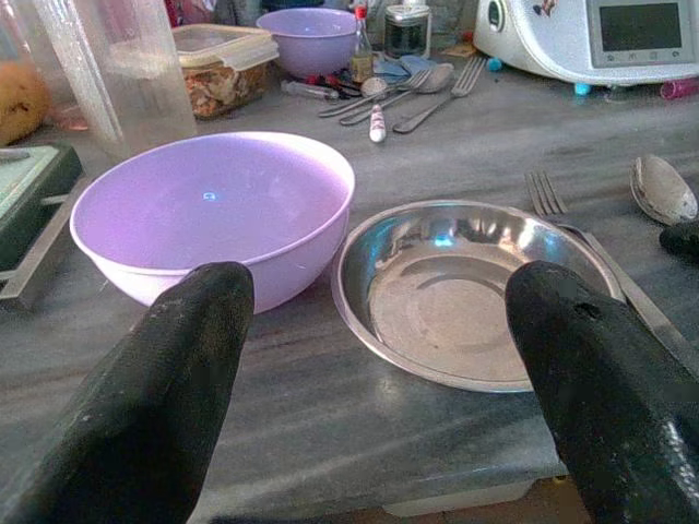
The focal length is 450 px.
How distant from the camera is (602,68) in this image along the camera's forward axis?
47.4 centimetres

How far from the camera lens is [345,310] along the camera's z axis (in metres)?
0.201

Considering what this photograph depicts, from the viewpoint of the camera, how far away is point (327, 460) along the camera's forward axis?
176mm

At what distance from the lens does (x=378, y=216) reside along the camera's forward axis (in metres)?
0.255

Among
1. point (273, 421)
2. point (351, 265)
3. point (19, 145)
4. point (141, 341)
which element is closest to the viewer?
point (141, 341)

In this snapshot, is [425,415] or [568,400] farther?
[425,415]

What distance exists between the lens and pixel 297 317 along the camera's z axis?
232 millimetres

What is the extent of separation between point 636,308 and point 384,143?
0.253m

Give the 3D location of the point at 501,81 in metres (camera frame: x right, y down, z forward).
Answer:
(0.188, -0.220, 0.543)

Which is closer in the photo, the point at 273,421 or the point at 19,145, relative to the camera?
the point at 273,421

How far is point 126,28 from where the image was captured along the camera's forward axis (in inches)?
12.71

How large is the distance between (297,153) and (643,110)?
404 millimetres

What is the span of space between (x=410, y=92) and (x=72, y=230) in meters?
0.407

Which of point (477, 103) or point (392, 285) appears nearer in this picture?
point (392, 285)

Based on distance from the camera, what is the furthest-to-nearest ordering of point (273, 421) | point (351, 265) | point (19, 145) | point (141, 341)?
point (19, 145)
point (351, 265)
point (273, 421)
point (141, 341)

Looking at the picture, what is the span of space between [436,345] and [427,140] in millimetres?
251

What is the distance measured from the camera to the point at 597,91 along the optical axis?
0.507 m

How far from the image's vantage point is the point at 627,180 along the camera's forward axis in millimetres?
342

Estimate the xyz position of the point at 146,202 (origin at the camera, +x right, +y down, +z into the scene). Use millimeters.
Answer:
(-117, -32, 251)

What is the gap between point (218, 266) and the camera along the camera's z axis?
3.69 inches

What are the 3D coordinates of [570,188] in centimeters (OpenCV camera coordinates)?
(16.9, -5.4, 33.5)

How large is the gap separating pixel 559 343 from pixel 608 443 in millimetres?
18

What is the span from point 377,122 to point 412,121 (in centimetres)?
4.6
